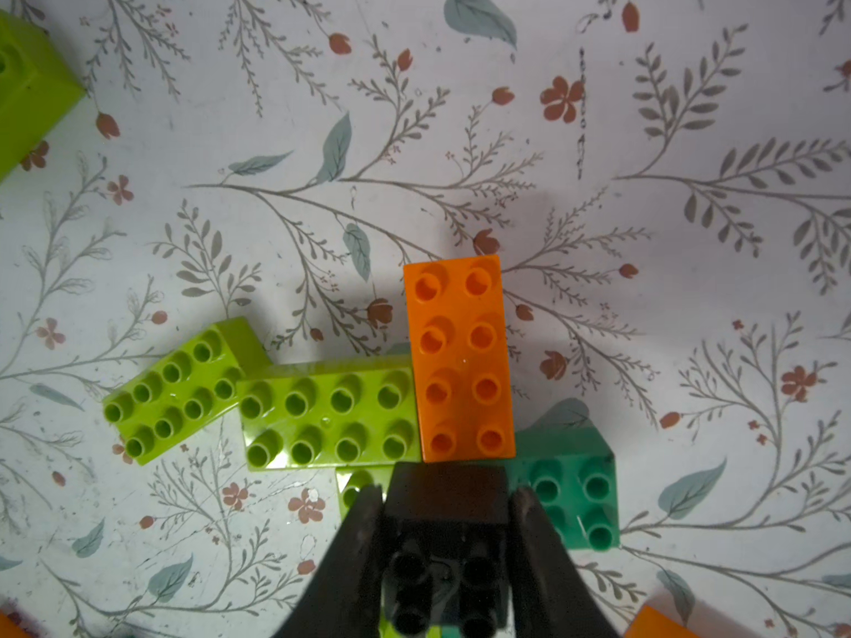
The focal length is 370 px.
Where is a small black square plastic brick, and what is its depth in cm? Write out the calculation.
Pixel: (446, 586)
Edge pixels: (390, 549), (506, 550)
Apparent span = √((506 − 390)² + (550 − 549)²) = 116 px
Actual span ≈ 2.6 cm
Depth = focal length × actual span / apparent span = 370 × 2.6 / 116 = 8.3 cm
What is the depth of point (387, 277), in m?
0.162
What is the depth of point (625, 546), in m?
0.164
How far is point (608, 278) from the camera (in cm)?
15.4
